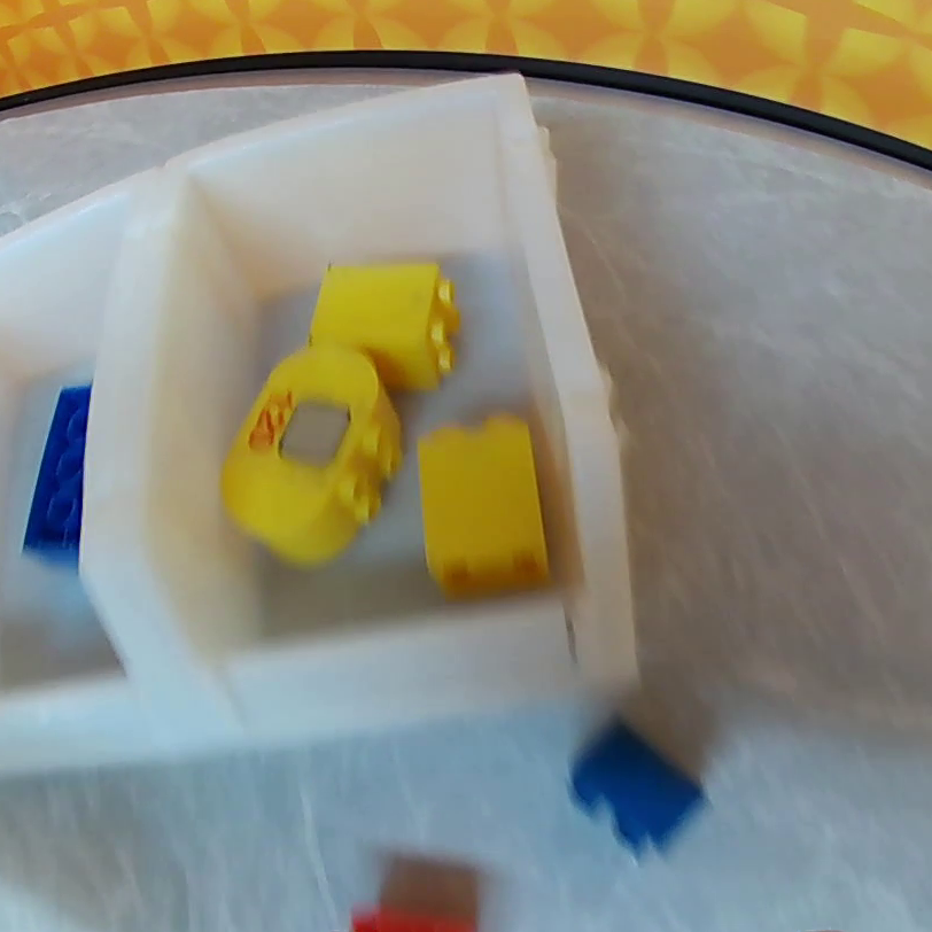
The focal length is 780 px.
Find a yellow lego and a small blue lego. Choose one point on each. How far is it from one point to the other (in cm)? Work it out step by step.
Yellow lego: at (476, 474), depth ≈ 21.7 cm
Small blue lego: at (650, 797), depth ≈ 18.9 cm
Gap across the image ≈ 9.6 cm
Depth gap = 21.7 - 18.9 = 2.8 cm
Total distance = √(gap across the image² + depth gap²) = √(9.6² + 2.8²) = 10.0 cm
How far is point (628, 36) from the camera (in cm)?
29.3
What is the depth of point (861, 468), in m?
0.25
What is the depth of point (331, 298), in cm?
23.2
